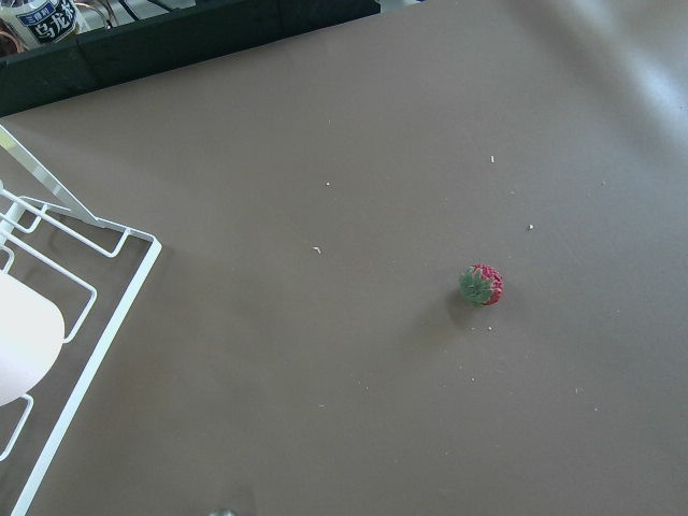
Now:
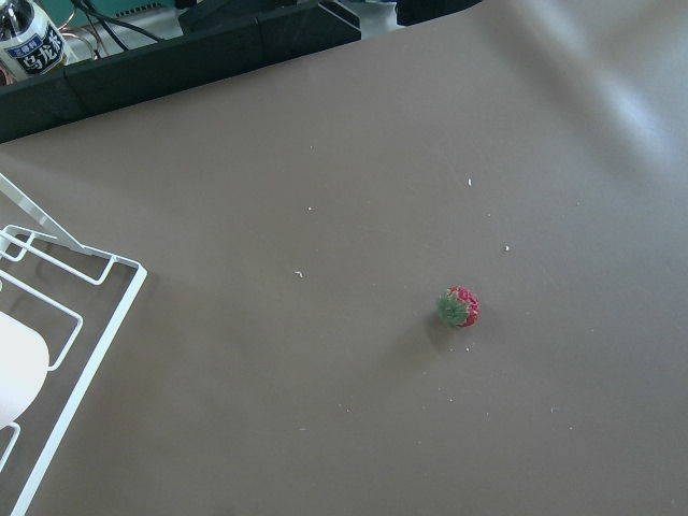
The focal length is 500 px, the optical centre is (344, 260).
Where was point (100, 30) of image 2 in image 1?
[112, 2]
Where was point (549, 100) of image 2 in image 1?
[574, 76]
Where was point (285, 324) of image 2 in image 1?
[303, 300]
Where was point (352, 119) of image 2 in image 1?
[371, 93]
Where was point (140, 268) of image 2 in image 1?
[154, 241]
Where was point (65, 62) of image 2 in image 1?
[77, 31]
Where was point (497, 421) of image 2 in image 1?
[520, 401]
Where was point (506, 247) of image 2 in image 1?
[530, 226]
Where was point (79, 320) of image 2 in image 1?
[93, 293]
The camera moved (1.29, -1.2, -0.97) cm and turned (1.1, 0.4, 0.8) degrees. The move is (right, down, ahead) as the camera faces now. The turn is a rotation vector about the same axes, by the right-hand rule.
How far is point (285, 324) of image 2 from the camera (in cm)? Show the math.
In image 1: (303, 300)
Lens distortion: small
Corrected for the turn = (303, 300) rotated by (-1.1, -0.4, -0.8) degrees = (300, 310)
Disparity in x = 300 - 285 = 15 px
Pixels from centre = 300 - 344 = -44 px
Depth = (focal length * move right - pixels from centre * move ahead) / disparity = (500 * 1.29 - (-44) * (-0.97)) / 15 = (645 - 42.68) / 15 = 602.32 / 15 = 40.2 cm
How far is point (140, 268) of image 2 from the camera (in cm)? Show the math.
In image 1: (154, 241)
Lens distortion: small
Corrected for the turn = (154, 241) rotated by (-1.1, -0.4, -0.8) degrees = (150, 253)
Disparity in y = 253 - 268 = -15 px
Pixels from centre = 253 - 260 = -7 px
Depth = (focal length * move down - pixels from centre * move ahead) / disparity = (500 * (-1.2) - (-7) * (-0.97)) / (-15) = (-600 - 6.79) / (-15) = -606.79 / (-15) = 40.5 cm
